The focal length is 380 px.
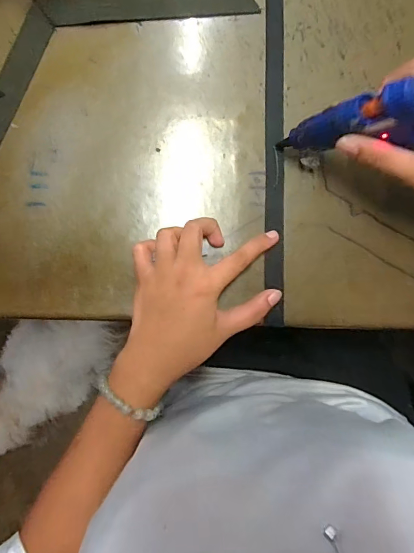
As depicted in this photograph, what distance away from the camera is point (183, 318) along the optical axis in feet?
0.994

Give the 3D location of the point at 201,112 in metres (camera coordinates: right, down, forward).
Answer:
(-0.006, -0.154, 0.339)

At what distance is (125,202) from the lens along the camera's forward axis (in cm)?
33.3

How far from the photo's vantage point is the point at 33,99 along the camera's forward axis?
327 mm

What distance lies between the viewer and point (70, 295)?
32.7cm

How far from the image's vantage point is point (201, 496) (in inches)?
9.20

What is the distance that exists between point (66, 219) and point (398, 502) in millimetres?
300

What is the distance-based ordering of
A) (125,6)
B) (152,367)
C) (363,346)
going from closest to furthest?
1. (152,367)
2. (125,6)
3. (363,346)

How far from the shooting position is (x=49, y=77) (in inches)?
12.79

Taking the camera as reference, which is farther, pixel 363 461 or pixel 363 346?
pixel 363 346

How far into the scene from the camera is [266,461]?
26.1 cm

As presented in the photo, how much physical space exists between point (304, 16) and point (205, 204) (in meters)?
0.200

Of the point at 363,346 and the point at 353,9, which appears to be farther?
the point at 363,346

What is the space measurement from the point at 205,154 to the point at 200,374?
0.836 ft

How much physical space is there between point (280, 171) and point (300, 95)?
7.5 centimetres

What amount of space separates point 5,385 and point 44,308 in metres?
0.708

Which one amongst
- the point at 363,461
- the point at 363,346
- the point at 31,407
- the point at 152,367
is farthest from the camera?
the point at 31,407

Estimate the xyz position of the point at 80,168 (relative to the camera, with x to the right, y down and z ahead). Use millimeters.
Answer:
(-118, -102, 329)

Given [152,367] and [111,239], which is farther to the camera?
[111,239]

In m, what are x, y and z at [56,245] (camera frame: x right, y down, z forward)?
(-0.138, -0.029, 0.327)

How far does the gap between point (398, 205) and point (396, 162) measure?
0.088 meters

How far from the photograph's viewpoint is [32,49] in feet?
1.068

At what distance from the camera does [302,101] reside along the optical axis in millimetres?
346
